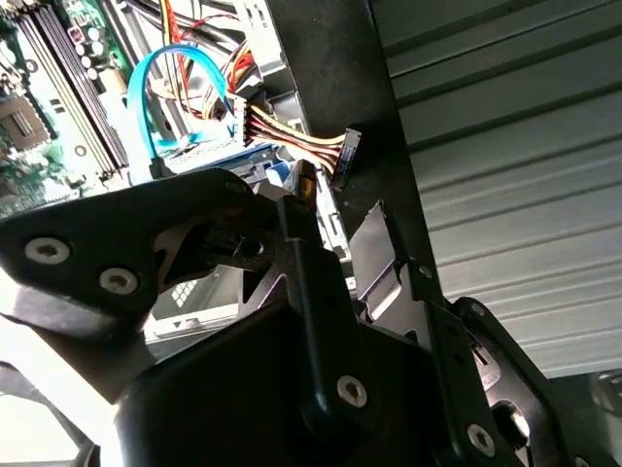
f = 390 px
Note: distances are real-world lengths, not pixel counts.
Q1. What's the as-the-crow-flies distance from the spot at (157, 123) to the spot at (167, 238)? Tell me briefly.
A1. That's roughly 28.1 cm.

Q2. Please tell me the depth of the spot at (415, 18) as seen from the camera. Tell me briefly.
A2. That's 28.6 cm.

Q3. distance the spot at (415, 18) and the spot at (600, 25)
Tell me briefly.
A3. Roughly 13.1 cm in a straight line.

